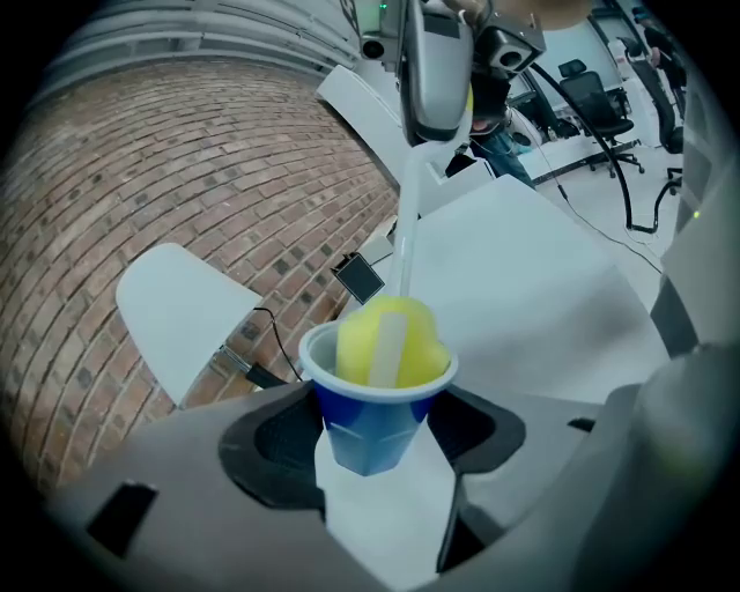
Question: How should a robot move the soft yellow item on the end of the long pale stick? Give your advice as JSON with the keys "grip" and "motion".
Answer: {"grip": "hold it by the long stick, not the soft yellow end", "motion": "move it gently and press only lightly so the stick does not bend"}

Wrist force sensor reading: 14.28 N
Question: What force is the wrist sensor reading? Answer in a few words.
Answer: 14.28 N

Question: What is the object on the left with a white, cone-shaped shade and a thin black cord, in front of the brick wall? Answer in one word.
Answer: Lamp

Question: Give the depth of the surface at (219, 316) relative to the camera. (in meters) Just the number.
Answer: 0.164

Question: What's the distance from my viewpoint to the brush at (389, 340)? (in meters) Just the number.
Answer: 0.062

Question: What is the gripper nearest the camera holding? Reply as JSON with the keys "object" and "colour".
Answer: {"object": "cup", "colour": "blue with a white rim"}

